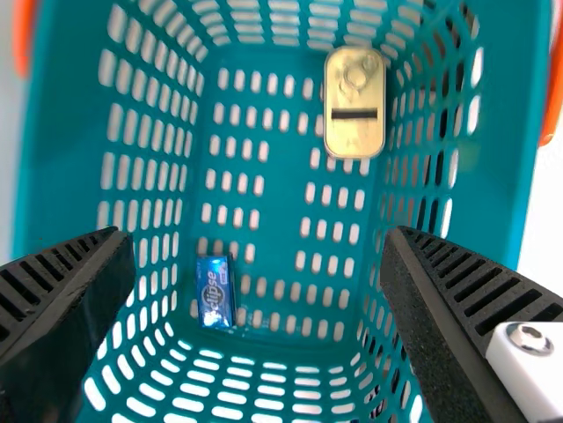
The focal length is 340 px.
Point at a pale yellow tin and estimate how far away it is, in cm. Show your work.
Position in the image: (354, 128)
Edges: (354, 46), (354, 159)
Size in the image = 159 − 46 = 113 px
True size ≈ 10.3 cm
Depth = focal length × true size / size in the image = 340 × 10.3 / 113 = 31.0 cm
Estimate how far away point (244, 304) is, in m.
0.384
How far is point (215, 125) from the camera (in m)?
0.373
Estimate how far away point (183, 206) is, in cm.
35.4
